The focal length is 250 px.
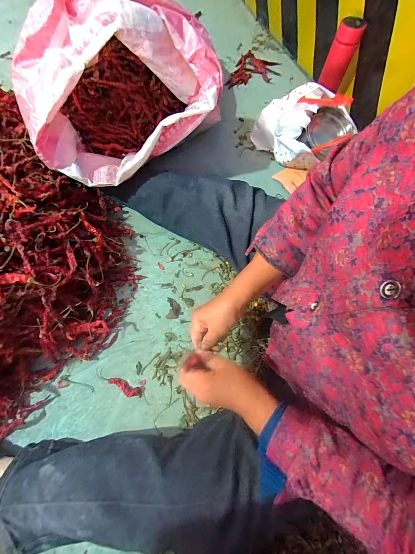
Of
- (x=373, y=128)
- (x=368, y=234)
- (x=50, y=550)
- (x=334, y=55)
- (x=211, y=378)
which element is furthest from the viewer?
(x=334, y=55)

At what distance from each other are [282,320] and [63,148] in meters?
0.553

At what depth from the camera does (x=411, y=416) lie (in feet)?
0.578

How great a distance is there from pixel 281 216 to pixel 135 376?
0.416 metres

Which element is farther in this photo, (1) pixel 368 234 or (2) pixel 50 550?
(2) pixel 50 550

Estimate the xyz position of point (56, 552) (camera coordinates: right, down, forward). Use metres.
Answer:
(-0.249, 0.455, 0.406)

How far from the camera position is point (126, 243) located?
0.628m

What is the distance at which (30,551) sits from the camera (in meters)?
0.383

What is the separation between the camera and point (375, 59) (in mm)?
659

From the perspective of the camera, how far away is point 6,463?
413 millimetres

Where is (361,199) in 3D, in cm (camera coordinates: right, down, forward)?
(14.0, -7.1, 22.3)

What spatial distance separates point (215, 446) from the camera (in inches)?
14.03

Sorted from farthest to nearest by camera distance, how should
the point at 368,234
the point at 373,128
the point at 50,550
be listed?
the point at 50,550 → the point at 373,128 → the point at 368,234

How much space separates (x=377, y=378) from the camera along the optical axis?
0.658 ft

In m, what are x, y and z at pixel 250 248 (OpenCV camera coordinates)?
(0.067, -0.045, 0.385)

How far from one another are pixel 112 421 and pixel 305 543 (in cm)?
36.6

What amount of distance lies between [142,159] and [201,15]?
957 millimetres

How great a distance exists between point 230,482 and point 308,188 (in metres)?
0.401

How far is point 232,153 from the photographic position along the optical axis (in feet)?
2.447

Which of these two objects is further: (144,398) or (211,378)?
(144,398)

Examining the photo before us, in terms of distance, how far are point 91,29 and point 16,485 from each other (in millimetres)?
718

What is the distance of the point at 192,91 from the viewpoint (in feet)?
1.902

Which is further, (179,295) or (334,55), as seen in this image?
(334,55)
